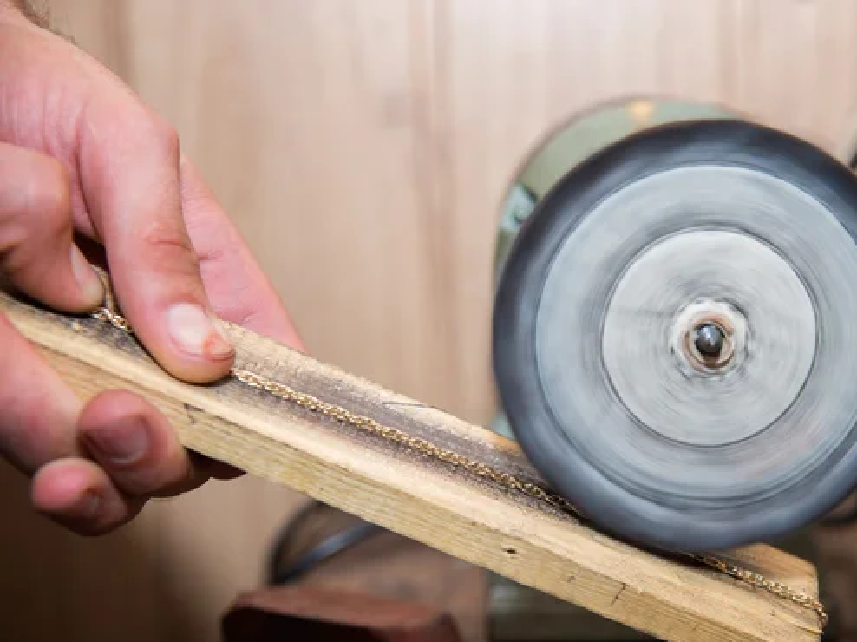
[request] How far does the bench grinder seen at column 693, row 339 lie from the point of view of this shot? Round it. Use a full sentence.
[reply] From the lens, the bench grinder seen at column 693, row 339 is about 53 centimeters away.
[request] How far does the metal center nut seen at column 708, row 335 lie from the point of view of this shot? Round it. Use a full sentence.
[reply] From the lens, the metal center nut seen at column 708, row 335 is about 53 centimeters away.
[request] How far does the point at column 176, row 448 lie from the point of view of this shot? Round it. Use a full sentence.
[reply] From the lens, the point at column 176, row 448 is about 56 centimeters away.
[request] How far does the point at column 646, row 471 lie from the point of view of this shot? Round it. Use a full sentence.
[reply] From the lens, the point at column 646, row 471 is about 53 centimeters away.
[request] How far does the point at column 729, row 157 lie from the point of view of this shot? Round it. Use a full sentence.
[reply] From the lens, the point at column 729, row 157 is about 52 centimeters away.
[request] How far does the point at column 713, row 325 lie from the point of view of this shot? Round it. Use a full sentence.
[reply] From the lens, the point at column 713, row 325 is about 53 centimeters away.
